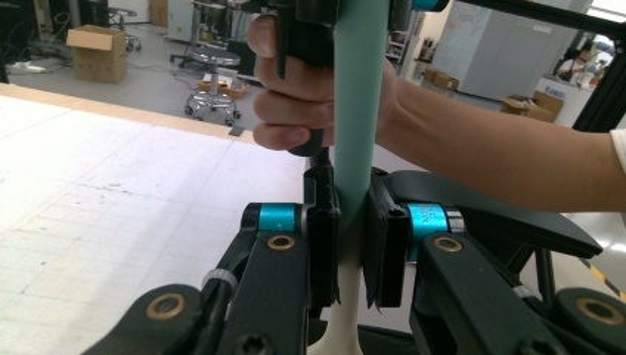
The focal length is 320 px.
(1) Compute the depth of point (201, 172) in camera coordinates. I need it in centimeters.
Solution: approx. 40.9 cm
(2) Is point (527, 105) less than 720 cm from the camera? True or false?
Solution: true
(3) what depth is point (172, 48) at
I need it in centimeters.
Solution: approx. 376.4 cm
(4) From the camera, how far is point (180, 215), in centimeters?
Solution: approx. 32.6 cm
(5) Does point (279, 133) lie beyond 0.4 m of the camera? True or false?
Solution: false
